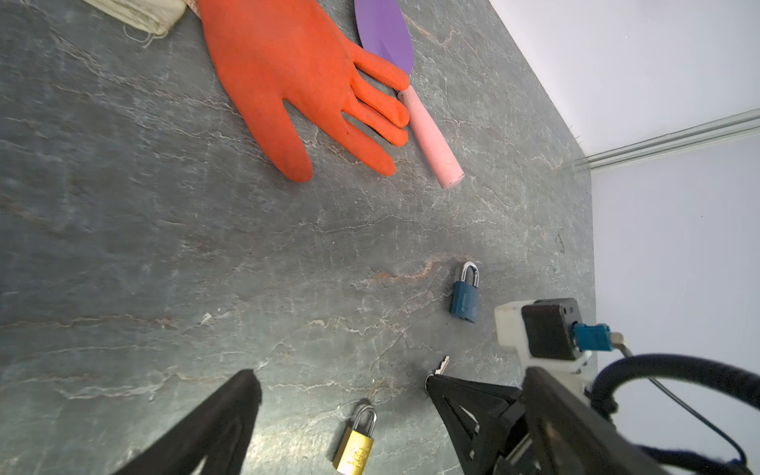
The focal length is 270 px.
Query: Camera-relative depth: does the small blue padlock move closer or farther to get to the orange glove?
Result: closer
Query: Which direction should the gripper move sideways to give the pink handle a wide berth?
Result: left
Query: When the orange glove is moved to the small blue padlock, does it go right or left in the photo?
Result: right
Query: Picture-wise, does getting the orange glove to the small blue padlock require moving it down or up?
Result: down
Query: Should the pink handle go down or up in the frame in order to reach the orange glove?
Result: up
